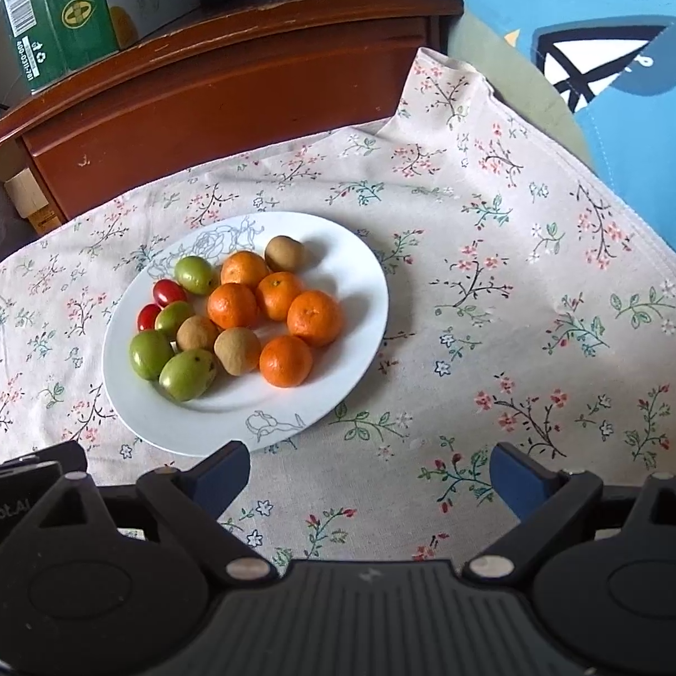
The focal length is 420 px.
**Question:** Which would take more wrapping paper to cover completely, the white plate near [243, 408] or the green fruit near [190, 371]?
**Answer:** the white plate

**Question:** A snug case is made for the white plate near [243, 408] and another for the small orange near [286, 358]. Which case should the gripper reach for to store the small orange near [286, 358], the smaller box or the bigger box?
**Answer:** the smaller box

